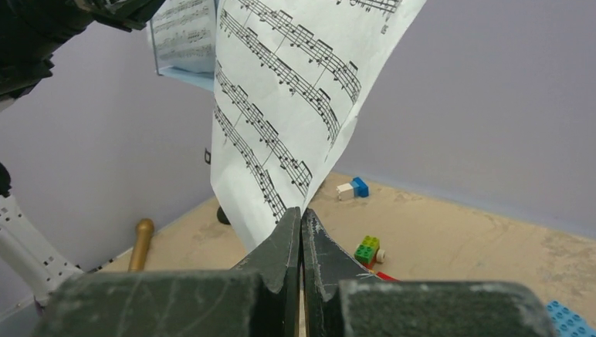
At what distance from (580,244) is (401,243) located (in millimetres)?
356

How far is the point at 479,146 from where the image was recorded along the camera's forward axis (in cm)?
78.0

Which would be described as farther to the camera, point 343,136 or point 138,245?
point 138,245

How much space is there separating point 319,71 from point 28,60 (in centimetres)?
36.8

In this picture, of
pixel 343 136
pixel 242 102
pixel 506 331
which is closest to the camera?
pixel 506 331

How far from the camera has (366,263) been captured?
68.3 centimetres

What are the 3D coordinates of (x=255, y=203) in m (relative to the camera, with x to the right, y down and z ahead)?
(-0.021, 0.018, 0.171)

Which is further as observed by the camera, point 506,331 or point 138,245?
point 138,245

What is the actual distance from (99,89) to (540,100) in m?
0.998

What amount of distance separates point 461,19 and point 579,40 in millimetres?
215

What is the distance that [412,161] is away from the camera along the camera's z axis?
91.3 cm

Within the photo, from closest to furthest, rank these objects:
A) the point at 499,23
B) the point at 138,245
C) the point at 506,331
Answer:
the point at 506,331, the point at 499,23, the point at 138,245

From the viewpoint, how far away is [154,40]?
50.9 cm

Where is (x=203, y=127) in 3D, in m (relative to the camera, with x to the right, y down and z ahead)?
(-0.300, -0.130, 1.071)

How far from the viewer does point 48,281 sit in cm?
55.1

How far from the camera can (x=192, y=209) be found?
109.5 cm

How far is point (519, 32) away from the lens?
2.122 feet

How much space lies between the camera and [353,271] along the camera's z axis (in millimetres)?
82

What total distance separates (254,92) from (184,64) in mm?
354

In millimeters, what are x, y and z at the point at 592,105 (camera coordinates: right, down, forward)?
(551, -119, 612)

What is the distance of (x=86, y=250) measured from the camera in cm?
88.0

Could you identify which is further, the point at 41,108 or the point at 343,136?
the point at 41,108

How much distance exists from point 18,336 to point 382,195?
905mm
